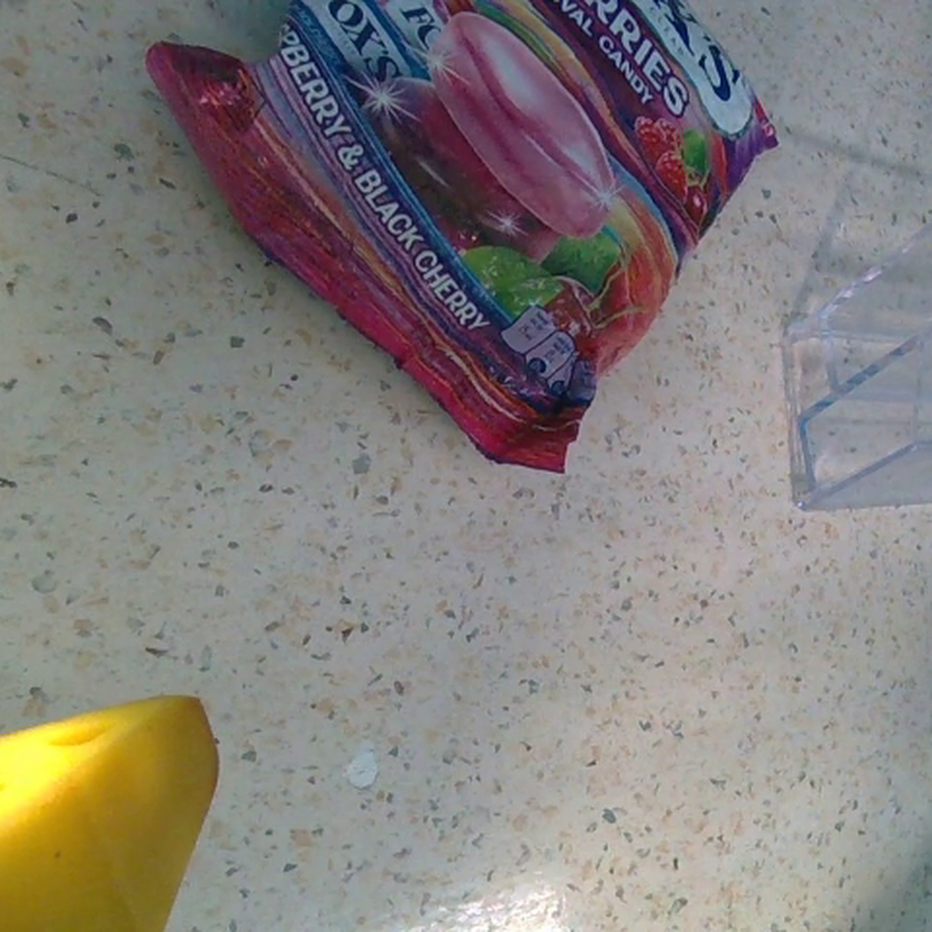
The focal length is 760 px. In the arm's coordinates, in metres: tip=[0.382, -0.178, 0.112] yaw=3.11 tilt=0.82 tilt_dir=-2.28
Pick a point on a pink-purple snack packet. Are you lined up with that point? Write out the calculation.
Pink-purple snack packet: at (480, 175)
Where the gripper would land if lowered vertically: (350, 658)
Error right in the image ≈ 0.010 m
Error up in the image ≈ 0.102 m
Image right, in the arm's axes = (cos(yaw), sin(yaw)) = (cos(3.11), sin(3.11)) = (-1.000, 0.032)
Image up, in the arm's axes = (-sin(yaw), cos(yaw)) = (-0.032, -1.000)
Move = error right × image right + error up × image up = 0.010 × (-1.000, 0.032) + 0.102 × (-0.032, -1.000) = (-0.013, -0.102) m
New position = tip + move = (0.382, -0.178) + (-0.013, -0.102) = (0.369, -0.280) m
Distance to move = √((-0.013)² + (-0.102)²) = 0.103 m
Lined up (within 0.02 m)? 0.103 ≥ 0.02, so no
